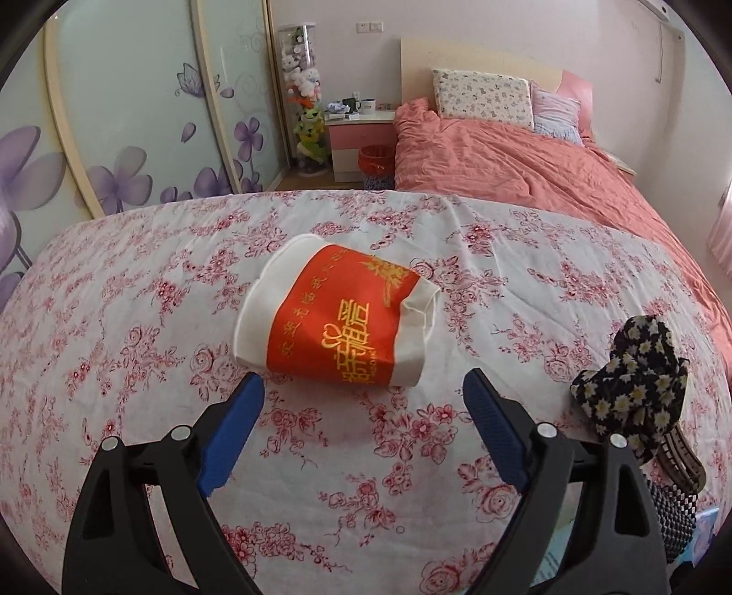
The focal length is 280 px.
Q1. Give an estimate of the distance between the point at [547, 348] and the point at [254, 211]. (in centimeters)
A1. Somewhere around 27.2 centimeters.

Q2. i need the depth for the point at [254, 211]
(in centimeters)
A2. Looks like 25.4 centimeters.

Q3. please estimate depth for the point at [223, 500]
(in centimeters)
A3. Looks like 9.5 centimeters.

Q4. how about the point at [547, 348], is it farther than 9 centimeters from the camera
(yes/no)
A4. yes

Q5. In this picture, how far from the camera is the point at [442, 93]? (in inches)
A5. The point at [442, 93] sits about 52.4 inches away.

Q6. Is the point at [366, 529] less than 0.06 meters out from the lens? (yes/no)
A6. no

